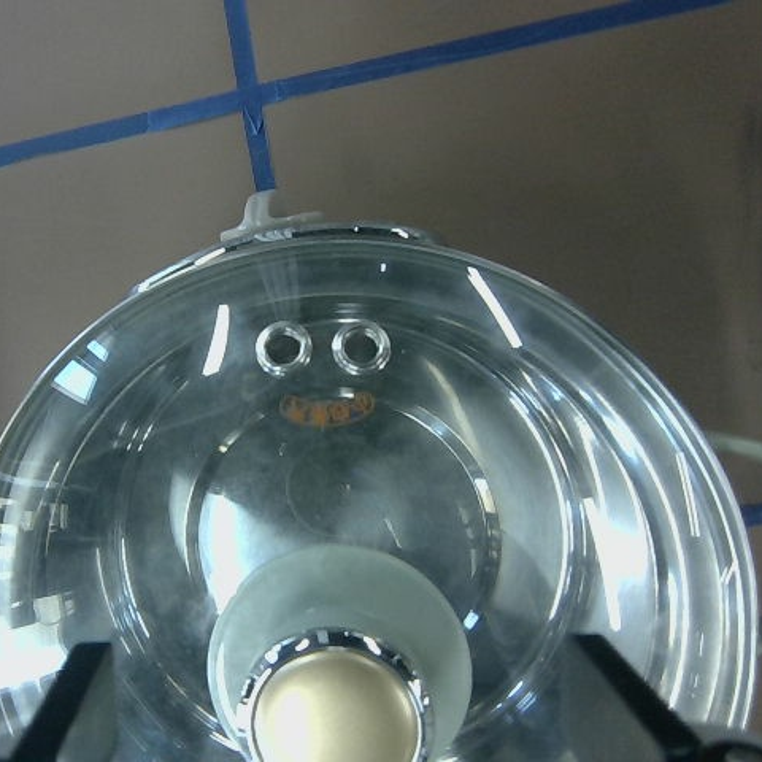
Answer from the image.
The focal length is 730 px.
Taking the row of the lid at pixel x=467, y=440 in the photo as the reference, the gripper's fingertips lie below it.
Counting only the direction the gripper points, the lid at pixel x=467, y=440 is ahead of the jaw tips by 13.4 cm.
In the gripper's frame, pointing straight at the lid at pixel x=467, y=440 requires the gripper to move up.
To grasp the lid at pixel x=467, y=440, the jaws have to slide right.
